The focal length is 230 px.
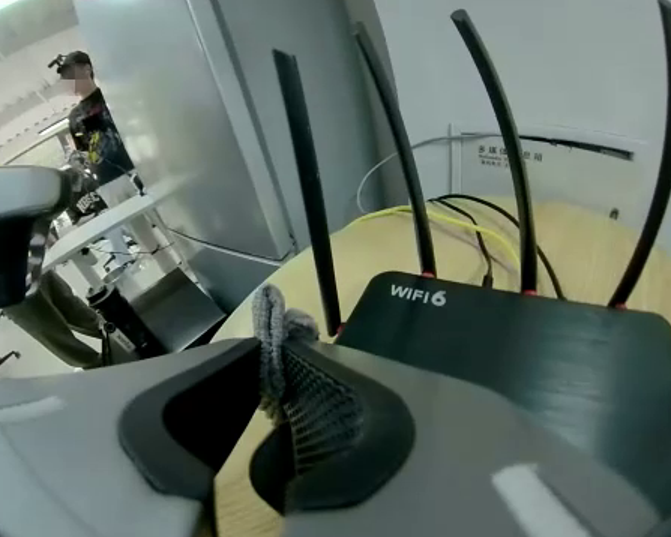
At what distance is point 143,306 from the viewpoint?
1.887ft

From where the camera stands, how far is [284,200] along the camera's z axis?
33.3cm

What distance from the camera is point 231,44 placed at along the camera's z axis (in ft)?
0.58

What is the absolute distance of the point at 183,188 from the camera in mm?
358

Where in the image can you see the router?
(533, 363)

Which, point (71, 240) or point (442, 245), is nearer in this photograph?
point (442, 245)

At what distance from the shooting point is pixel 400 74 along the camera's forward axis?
0.32 m

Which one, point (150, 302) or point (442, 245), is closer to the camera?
point (442, 245)

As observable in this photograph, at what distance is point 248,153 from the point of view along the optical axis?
247mm

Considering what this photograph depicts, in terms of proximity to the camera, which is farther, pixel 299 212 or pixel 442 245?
pixel 299 212

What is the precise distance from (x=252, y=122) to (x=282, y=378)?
0.29 meters

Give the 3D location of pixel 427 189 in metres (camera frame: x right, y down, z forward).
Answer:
(0.194, -0.155, 0.450)

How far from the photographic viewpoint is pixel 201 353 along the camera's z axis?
79 mm

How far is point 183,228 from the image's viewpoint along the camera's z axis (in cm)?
47.9

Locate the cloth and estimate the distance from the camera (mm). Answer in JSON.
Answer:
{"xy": [272, 323], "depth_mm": 107}

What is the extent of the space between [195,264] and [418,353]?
0.65 meters

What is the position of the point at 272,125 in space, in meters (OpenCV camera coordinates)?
(-0.084, -0.207, 0.276)

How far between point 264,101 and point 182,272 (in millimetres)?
694

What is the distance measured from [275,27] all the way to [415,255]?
0.41 m
